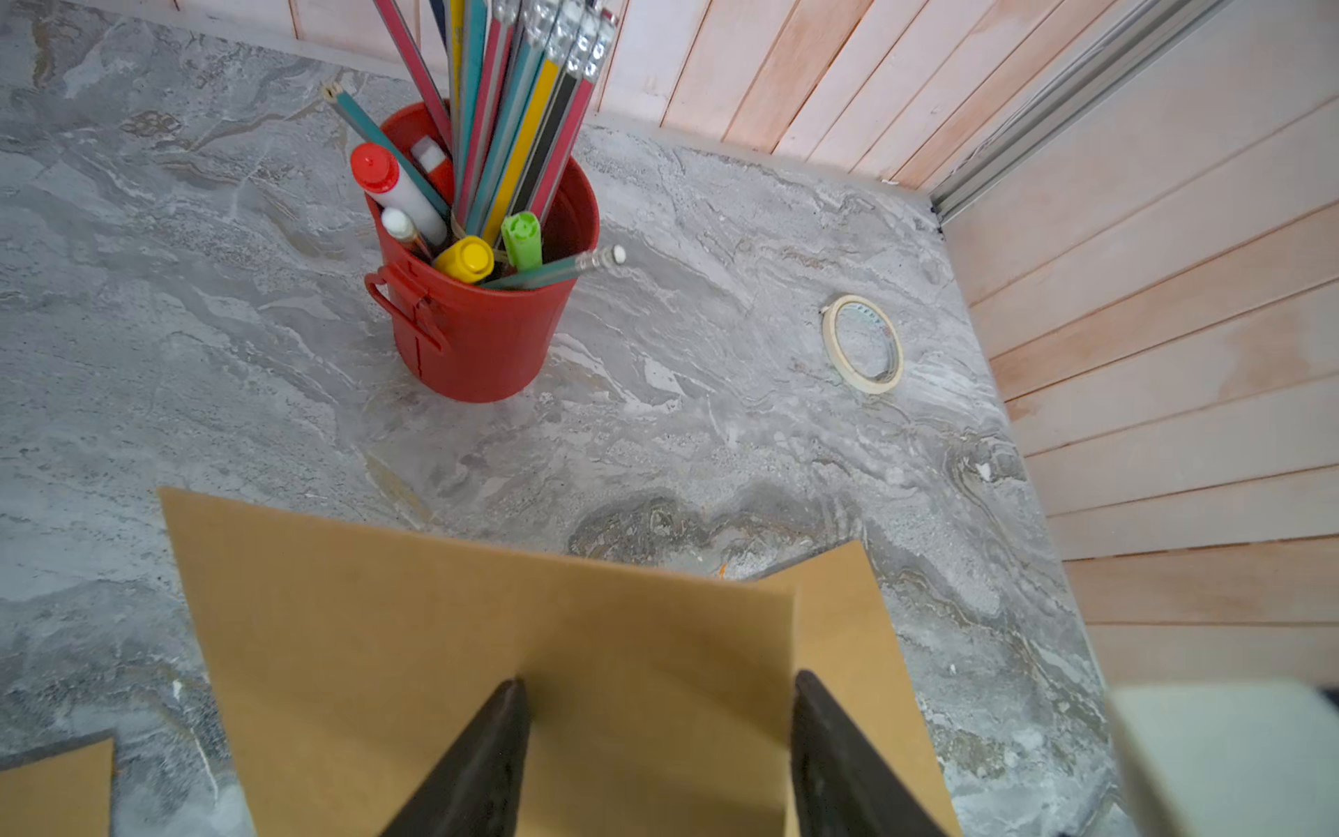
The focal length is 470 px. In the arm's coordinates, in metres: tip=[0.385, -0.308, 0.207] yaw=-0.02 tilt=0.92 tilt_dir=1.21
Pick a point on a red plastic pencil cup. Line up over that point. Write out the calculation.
Red plastic pencil cup: pixel (471, 335)
Spot straight below the gripper: (658, 693)
Offset right in the picture ≈ -0.047 m
Offset up in the picture ≈ 0.127 m
Picture right, in the arm's axes = (cos(yaw), sin(yaw)) = (cos(-0.02), sin(-0.02)) = (1.000, -0.020)
Picture up, in the arm's axes = (-sin(yaw), cos(yaw)) = (0.020, 1.000)
Move = offset right × picture right + offset up × picture up = -0.047 × (1.000, -0.020) + 0.127 × (0.020, 1.000) = (-0.044, 0.128) m
New position = tip + move = (0.385, -0.308) + (-0.044, 0.128) = (0.341, -0.180) m
Length of the move = √((-0.044)² + 0.128²) = 0.135 m
Lined up already (within 0.02 m)? 0.135 ≥ 0.02, so no
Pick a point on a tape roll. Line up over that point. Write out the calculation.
Tape roll: pixel (872, 385)
Spot straight below the gripper: (658, 693)
Offset right in the picture ≈ 0.285 m
Offset up in the picture ≈ 0.200 m
Picture right, in the arm's axes = (cos(yaw), sin(yaw)) = (cos(-0.02), sin(-0.02)) = (1.000, -0.020)
Picture up, in the arm's axes = (-sin(yaw), cos(yaw)) = (0.020, 1.000)
Move = offset right × picture right + offset up × picture up = 0.285 × (1.000, -0.020) + 0.200 × (0.020, 1.000) = (0.289, 0.194) m
New position = tip + move = (0.385, -0.308) + (0.289, 0.194) = (0.674, -0.114) m
Length of the move = √(0.289² + 0.194²) = 0.348 m
Lined up already (within 0.02 m)? 0.348 ≥ 0.02, so no
